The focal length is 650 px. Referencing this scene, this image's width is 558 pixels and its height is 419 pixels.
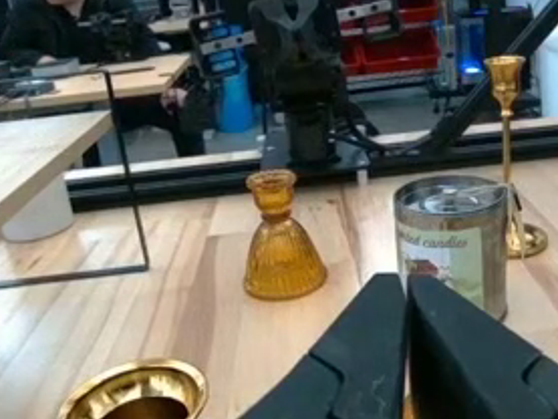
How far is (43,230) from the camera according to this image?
2.335 feet

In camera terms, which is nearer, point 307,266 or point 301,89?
point 307,266

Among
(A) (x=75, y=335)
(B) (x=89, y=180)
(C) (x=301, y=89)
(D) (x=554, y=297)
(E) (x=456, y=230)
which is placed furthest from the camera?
(B) (x=89, y=180)

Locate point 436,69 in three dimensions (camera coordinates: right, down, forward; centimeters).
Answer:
(111.1, -98.7, 448.8)

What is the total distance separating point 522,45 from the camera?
702 mm

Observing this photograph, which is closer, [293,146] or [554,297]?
[554,297]

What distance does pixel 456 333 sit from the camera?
0.260ft

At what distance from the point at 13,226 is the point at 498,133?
1.840ft

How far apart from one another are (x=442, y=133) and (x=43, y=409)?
1.713ft

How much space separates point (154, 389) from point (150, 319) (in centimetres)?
15.9

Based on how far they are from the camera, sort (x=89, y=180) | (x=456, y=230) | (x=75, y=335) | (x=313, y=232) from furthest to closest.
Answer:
1. (x=89, y=180)
2. (x=313, y=232)
3. (x=75, y=335)
4. (x=456, y=230)

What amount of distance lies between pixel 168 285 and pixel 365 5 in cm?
29.7

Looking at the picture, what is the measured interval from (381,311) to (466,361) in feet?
0.058

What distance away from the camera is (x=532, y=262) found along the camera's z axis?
51.4 centimetres

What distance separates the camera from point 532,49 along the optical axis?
0.704 meters

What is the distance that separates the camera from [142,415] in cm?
36.6

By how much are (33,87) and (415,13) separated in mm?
2810

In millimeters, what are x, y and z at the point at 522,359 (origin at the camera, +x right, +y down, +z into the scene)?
(27, 17, 71)

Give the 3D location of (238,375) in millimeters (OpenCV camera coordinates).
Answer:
(-25, 108, 430)

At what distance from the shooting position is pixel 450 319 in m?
0.084

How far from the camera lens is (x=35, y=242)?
0.701 metres

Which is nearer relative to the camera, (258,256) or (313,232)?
(258,256)

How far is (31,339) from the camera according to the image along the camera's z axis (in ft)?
1.698
